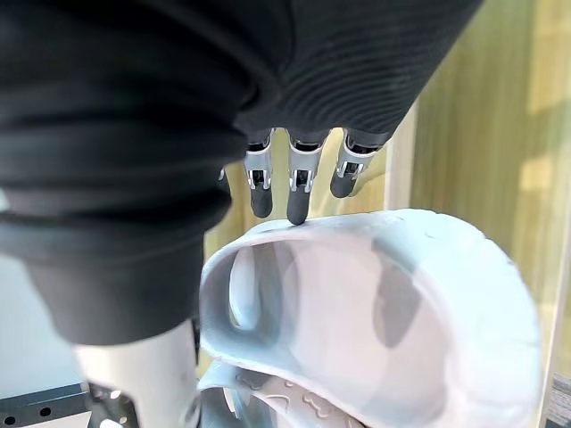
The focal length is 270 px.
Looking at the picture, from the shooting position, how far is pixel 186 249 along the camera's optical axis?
56 mm

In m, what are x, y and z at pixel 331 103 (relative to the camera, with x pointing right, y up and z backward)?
(0.013, 0.031, -0.068)

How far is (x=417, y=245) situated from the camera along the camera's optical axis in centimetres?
12.1

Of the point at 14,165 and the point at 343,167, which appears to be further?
the point at 343,167

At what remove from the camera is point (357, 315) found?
0.15m

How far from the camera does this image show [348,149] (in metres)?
0.11

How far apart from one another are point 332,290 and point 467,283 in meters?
0.07

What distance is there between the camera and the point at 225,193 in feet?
0.20

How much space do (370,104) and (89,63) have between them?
6.2cm

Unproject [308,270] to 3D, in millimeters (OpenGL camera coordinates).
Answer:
(19, -28, -168)

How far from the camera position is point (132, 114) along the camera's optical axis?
4.0 cm

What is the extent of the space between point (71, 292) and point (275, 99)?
5.8 cm

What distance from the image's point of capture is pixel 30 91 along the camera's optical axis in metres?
0.04

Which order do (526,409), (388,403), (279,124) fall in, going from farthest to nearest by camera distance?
(388,403) > (526,409) > (279,124)

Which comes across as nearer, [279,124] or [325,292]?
[279,124]

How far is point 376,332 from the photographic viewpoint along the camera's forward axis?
14.7cm

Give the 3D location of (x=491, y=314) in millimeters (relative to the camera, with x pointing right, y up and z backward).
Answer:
(84, -35, -105)

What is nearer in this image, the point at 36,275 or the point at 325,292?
the point at 36,275

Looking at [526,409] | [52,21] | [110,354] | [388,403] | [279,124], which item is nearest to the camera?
[52,21]

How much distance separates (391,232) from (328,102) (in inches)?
3.17

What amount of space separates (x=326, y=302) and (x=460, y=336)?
7.4 centimetres

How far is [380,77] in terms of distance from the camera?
6.0cm

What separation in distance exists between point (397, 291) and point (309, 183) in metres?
0.07
